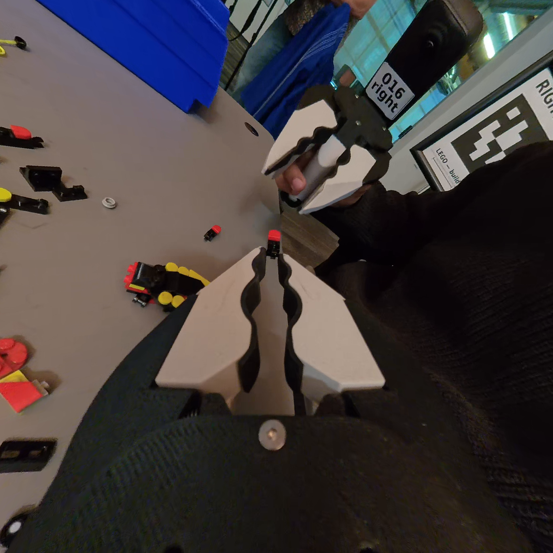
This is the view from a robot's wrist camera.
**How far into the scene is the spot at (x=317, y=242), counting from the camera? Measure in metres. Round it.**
2.15 m.

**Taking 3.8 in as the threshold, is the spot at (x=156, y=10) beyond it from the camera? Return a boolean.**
True

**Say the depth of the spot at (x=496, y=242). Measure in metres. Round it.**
0.22 m.

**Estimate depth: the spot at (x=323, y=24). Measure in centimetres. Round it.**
121 cm.

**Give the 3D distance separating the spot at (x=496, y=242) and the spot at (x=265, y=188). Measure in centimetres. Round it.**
29 cm.

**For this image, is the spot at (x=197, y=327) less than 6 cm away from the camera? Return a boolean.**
False

